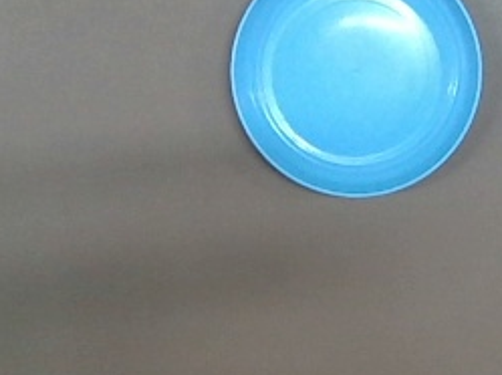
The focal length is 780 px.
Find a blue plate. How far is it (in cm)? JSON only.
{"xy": [355, 53], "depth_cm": 62.8}
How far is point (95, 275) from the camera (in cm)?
67.1
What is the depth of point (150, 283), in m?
0.671
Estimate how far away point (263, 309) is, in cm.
67.0
